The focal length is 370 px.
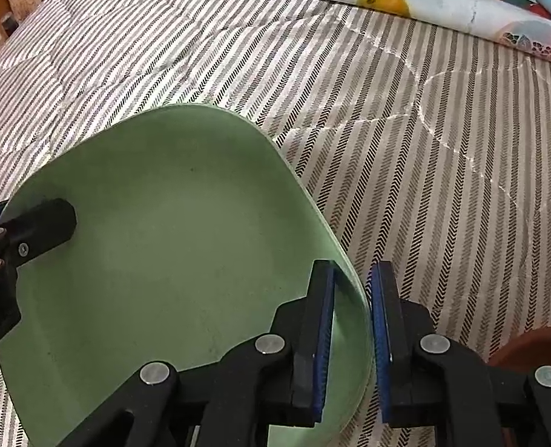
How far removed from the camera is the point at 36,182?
5.53 inches

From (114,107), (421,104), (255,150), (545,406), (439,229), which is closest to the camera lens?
(545,406)

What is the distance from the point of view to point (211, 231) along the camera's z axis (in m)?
0.154

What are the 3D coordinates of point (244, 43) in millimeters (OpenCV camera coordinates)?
(-25, -117, 226)

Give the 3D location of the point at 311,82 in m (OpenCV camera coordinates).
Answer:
(0.019, -0.082, 0.206)

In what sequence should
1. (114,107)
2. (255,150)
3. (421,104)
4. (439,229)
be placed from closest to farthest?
1. (255,150)
2. (439,229)
3. (421,104)
4. (114,107)

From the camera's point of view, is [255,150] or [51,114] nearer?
[255,150]

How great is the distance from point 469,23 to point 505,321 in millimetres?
193

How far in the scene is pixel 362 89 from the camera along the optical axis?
7.87 inches

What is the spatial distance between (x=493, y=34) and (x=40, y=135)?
1.051 feet

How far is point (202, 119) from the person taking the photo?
147 mm

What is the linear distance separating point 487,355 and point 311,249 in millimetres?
93

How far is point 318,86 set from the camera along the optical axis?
20.4 cm

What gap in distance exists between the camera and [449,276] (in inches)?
6.06

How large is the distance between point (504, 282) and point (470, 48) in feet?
0.529

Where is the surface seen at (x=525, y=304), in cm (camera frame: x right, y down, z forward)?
(11.3, 4.2, 14.2)

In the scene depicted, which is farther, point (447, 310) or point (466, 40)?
point (466, 40)

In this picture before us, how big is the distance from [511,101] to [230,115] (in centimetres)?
17.2

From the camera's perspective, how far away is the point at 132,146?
15.2 centimetres

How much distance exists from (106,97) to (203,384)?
0.688 ft

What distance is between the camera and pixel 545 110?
0.597ft

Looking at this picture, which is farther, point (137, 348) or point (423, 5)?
point (423, 5)

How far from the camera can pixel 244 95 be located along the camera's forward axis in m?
0.207
